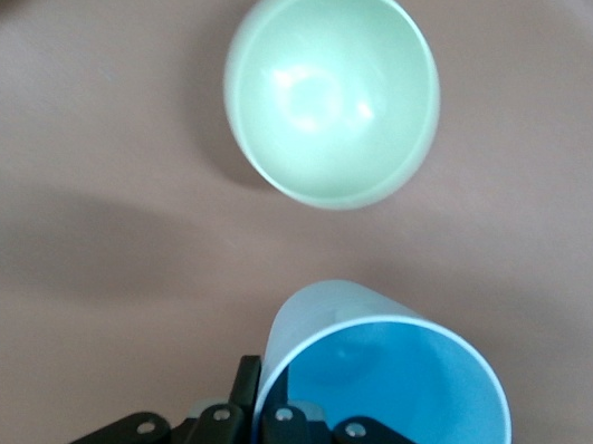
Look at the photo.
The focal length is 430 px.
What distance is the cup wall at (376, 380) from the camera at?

20.0 centimetres.

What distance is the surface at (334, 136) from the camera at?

31.2 centimetres.

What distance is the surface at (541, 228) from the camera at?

39.1 centimetres.

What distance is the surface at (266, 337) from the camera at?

34.4 centimetres.

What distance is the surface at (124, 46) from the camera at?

28.3 centimetres.

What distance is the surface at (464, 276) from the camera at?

38.1 centimetres.

